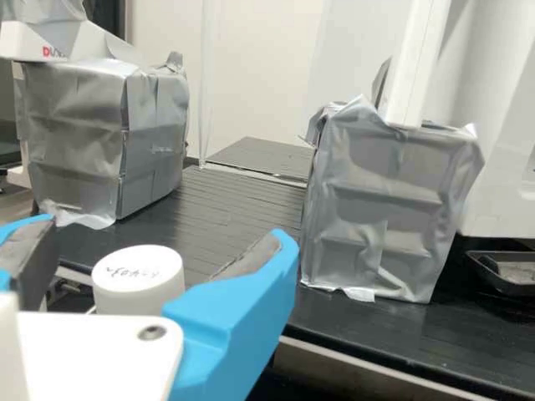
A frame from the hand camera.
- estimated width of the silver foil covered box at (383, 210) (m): 0.091
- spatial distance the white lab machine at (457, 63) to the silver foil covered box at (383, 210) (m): 0.129
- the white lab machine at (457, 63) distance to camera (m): 0.263
